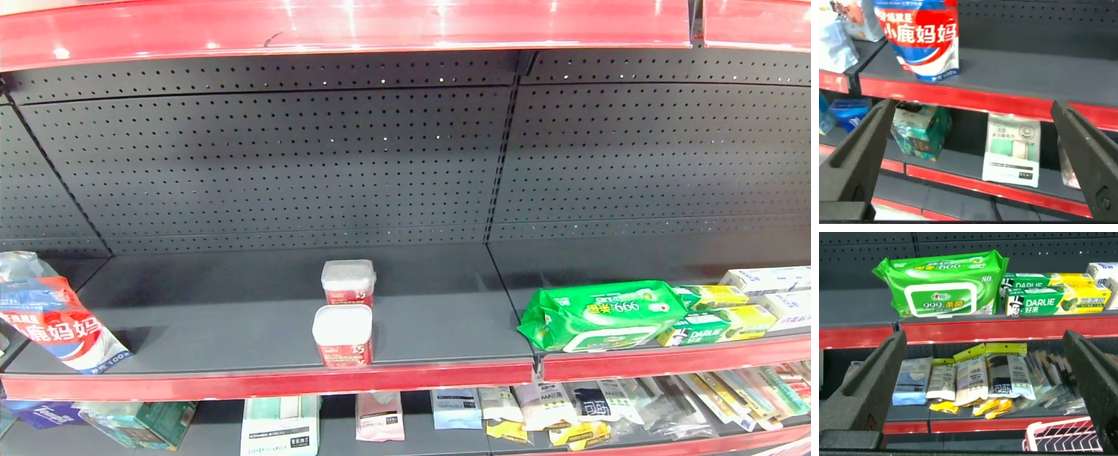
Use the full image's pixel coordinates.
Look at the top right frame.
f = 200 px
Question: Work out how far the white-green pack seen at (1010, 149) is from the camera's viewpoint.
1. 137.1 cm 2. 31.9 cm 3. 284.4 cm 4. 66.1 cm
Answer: 4.

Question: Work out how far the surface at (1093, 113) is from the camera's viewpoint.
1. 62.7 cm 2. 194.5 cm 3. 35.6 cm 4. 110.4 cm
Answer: 3.

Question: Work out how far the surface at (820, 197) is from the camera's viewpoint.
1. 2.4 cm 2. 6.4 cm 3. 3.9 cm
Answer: 2.

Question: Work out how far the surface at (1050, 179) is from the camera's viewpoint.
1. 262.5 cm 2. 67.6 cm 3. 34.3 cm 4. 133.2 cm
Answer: 2.

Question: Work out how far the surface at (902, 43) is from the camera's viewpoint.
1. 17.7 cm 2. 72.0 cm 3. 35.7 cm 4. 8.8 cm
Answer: 3.

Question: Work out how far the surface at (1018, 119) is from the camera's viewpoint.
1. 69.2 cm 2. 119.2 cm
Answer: 1.

